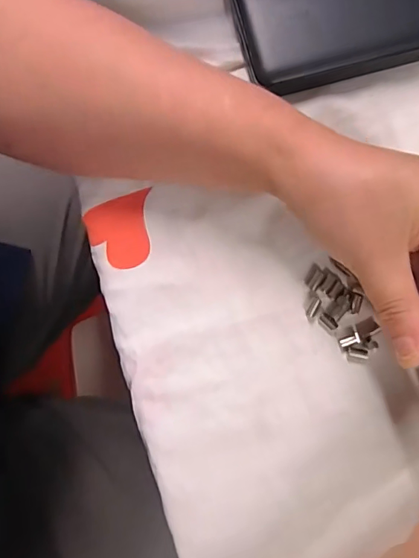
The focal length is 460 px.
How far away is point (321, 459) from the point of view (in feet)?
0.83

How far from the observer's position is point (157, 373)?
26.2cm

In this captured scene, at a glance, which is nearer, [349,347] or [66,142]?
[66,142]

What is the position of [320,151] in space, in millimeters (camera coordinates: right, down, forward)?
(50, -58, 194)

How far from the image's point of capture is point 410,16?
9.20 inches

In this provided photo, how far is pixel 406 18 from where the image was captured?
234mm

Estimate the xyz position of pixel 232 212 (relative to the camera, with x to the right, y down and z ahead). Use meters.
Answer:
(0.014, -0.040, 0.258)

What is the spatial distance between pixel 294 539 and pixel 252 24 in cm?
27.8

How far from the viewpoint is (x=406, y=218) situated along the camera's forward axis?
0.612 feet

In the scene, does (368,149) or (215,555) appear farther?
(215,555)

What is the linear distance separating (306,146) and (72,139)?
0.11 meters

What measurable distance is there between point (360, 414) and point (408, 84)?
0.630 feet

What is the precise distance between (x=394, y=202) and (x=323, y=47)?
11.5cm

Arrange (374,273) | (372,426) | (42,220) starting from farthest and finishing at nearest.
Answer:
(42,220) → (372,426) → (374,273)

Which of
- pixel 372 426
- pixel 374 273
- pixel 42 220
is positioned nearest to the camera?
pixel 374 273

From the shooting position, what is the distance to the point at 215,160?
21.9 cm

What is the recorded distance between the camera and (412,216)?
0.610 feet

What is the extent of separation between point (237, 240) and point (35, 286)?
0.889ft

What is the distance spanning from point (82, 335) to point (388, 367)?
2.896 feet

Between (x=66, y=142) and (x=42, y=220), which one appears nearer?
(x=66, y=142)

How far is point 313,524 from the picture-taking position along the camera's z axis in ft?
0.82

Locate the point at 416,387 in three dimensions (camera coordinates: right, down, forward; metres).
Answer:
(0.114, 0.057, 0.249)

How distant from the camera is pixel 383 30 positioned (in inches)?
9.30
